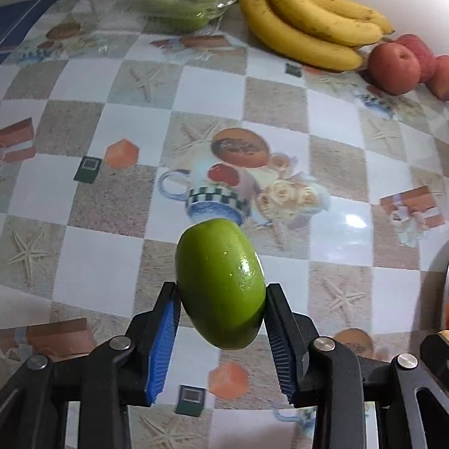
Q: Ignore everything else; how wide is the green fruit at pixel <217, 264>?
A: 34 millimeters
